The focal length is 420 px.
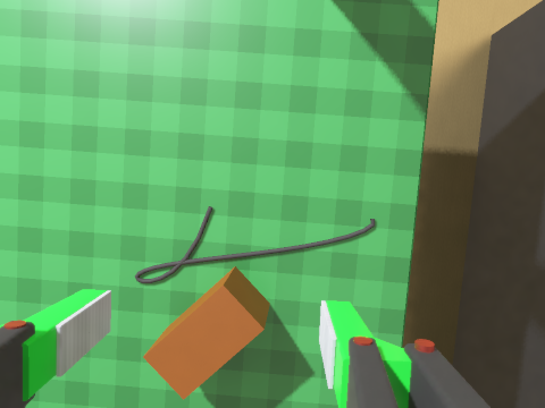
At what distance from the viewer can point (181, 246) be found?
16.07 inches

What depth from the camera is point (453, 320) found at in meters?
1.146

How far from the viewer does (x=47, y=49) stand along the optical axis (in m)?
0.399

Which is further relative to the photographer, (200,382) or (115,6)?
(115,6)

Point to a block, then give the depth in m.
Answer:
(209, 333), 0.347 m

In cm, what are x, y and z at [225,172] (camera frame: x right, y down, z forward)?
(-4.4, -2.9, 39.9)

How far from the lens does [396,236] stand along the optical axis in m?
0.393

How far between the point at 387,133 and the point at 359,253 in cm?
11.5

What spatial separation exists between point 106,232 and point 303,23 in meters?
0.271

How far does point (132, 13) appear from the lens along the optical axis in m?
0.391

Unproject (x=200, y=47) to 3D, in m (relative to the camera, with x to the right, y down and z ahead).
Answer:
(-0.066, -0.144, 0.390)

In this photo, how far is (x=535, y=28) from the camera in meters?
0.861

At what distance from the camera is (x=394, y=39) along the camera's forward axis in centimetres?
37.7

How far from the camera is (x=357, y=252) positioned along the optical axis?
1.303ft

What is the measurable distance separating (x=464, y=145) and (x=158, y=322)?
37.94 inches

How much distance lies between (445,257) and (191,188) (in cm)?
92.7

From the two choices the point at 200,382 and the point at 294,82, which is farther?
the point at 294,82

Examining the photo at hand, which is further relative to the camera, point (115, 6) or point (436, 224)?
point (436, 224)
